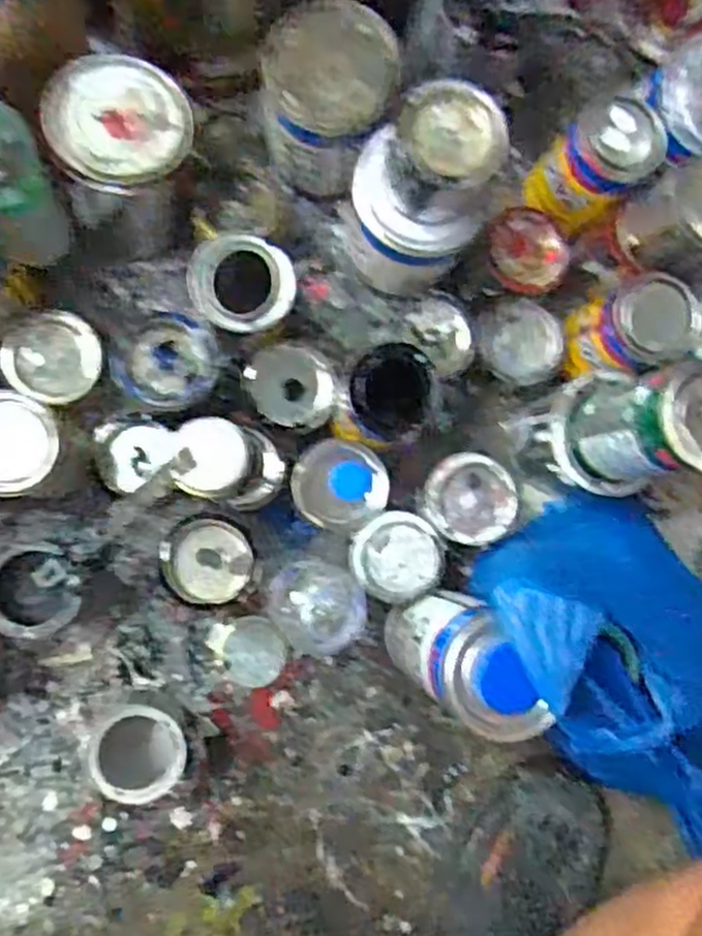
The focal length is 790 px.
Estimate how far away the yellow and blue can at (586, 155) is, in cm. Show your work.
Endpoints: (643, 100), (534, 210)
Actual size ≈ 13.1 cm
Size in pixels = √((643 − 534)² + (210 − 100)²) = 155 px
Distance from the camera = focal length × actual size ÷ size in pixels = 790 × 13.1 ÷ 155 = 66.8 cm
